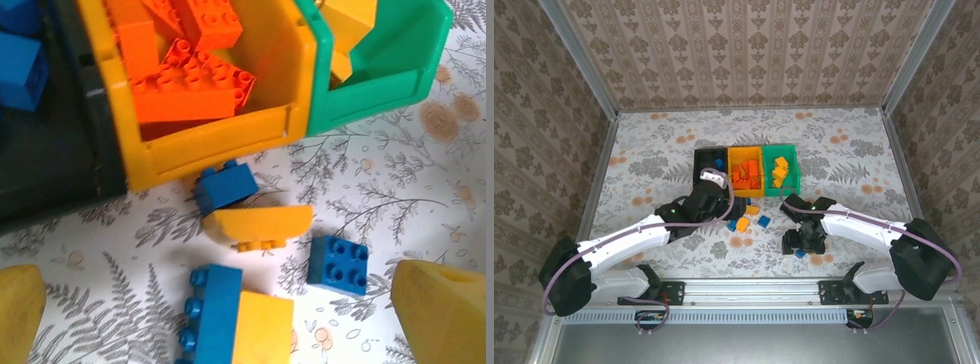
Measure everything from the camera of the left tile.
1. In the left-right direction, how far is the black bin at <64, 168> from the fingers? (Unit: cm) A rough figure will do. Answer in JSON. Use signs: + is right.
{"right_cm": -8}
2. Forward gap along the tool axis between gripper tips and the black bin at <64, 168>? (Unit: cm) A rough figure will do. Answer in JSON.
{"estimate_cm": 8}
